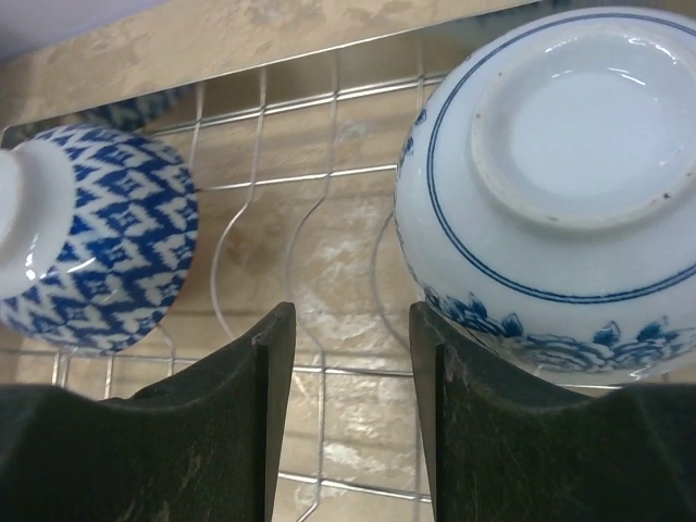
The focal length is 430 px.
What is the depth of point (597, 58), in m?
0.099
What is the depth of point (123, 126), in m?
0.222
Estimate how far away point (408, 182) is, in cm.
13.1
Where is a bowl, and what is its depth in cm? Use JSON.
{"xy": [100, 209], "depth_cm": 17.0}
